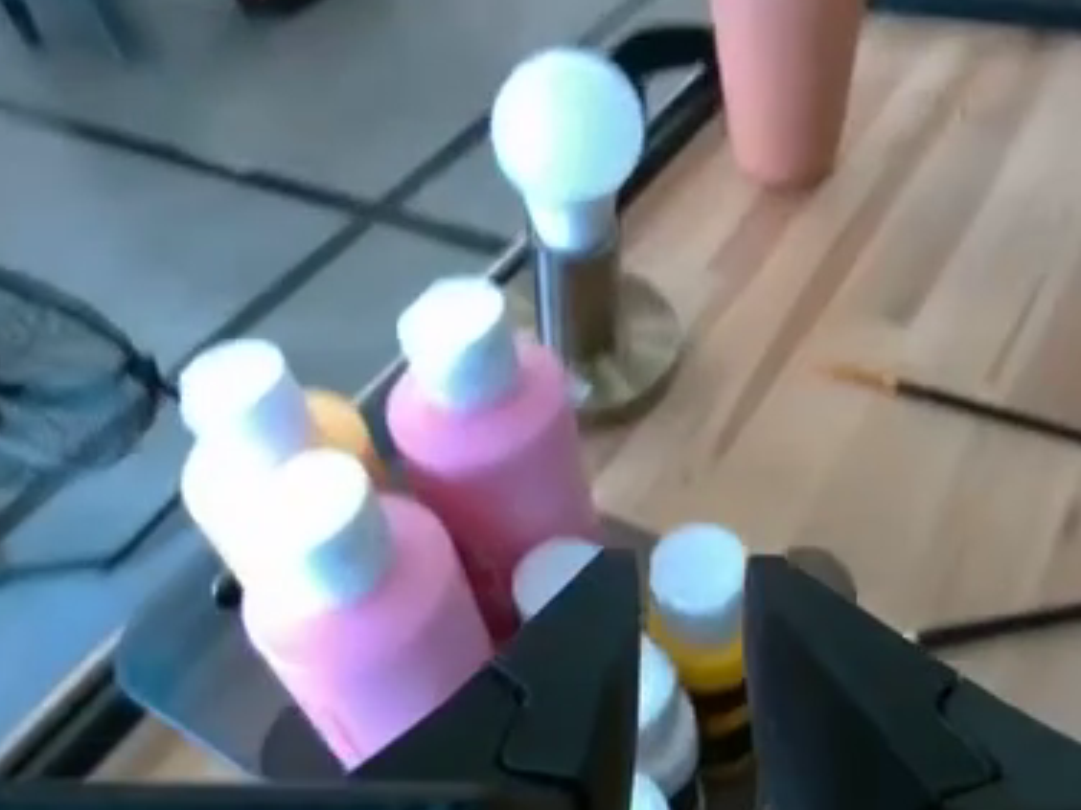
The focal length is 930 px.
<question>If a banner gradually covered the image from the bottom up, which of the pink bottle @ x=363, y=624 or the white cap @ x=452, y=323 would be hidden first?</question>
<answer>the pink bottle</answer>
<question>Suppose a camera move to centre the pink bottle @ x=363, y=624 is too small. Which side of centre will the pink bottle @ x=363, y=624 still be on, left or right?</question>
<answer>left</answer>
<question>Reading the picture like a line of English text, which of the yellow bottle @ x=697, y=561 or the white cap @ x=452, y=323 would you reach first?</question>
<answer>the white cap</answer>
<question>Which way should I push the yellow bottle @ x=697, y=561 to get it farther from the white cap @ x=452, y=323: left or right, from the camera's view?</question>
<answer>right</answer>
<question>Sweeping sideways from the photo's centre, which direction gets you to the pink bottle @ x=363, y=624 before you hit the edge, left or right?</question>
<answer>left</answer>
